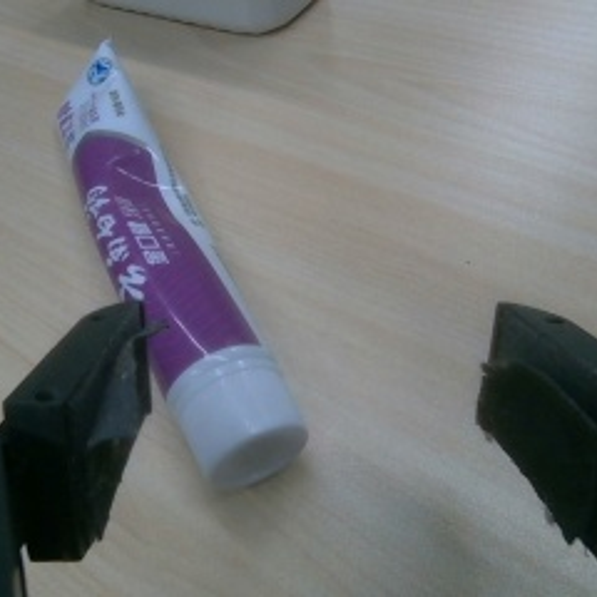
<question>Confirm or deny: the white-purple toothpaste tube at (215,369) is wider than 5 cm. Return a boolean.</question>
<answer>false</answer>
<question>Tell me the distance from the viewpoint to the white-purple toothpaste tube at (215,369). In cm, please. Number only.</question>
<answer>12.6</answer>
